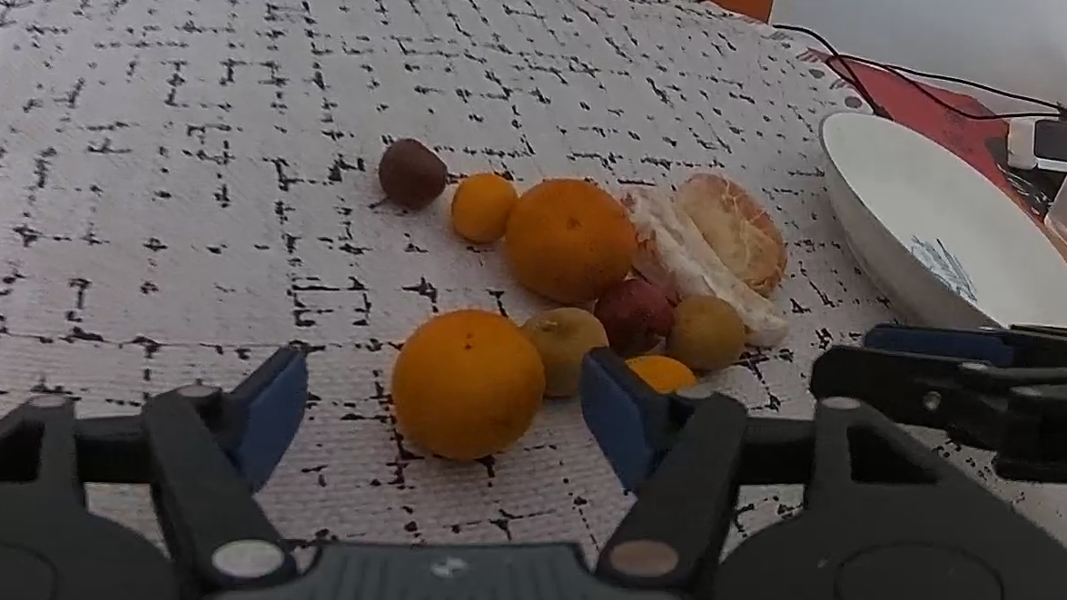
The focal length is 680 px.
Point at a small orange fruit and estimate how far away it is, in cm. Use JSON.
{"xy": [481, 207], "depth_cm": 23.0}
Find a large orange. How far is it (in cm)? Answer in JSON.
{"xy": [568, 236], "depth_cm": 20.9}
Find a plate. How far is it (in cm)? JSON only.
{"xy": [955, 256], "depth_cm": 31.7}
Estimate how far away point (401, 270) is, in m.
0.221
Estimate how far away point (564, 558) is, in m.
0.059
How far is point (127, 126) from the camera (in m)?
0.243
